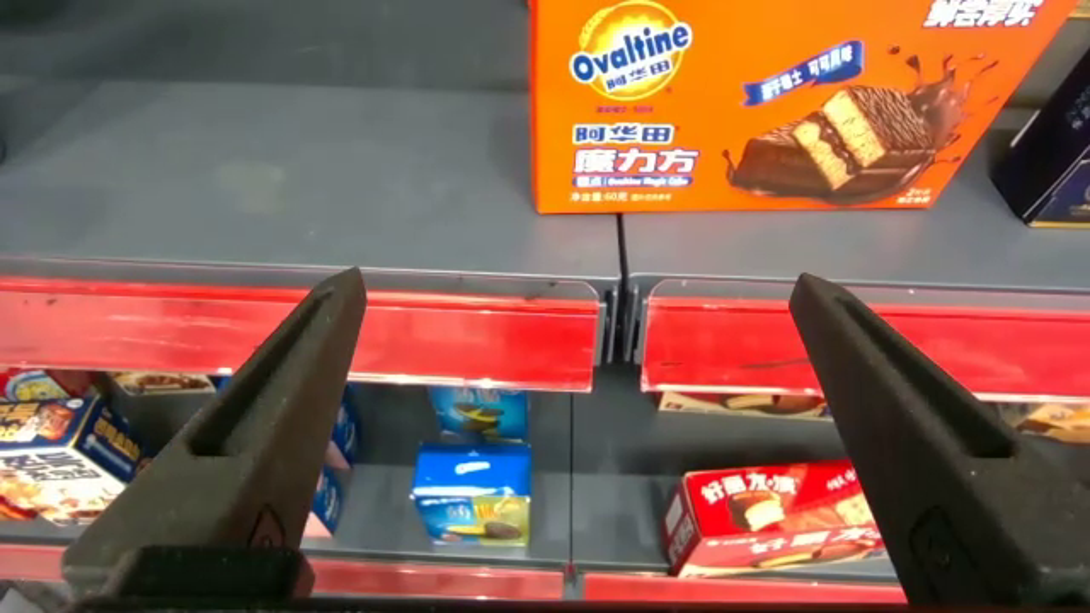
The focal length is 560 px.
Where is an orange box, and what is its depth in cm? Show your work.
Pixel: (721, 104)
Endpoints: (533, 106), (1000, 106)
Size in pixels = 1000 - 533 = 467 px
Real size ≈ 18.9 cm
Distance from the camera = focal length × real size / size in pixels = 560 × 18.9 / 467 = 22.7 cm
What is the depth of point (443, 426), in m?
0.59
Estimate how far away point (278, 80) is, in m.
0.32
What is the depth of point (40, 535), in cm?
53.4
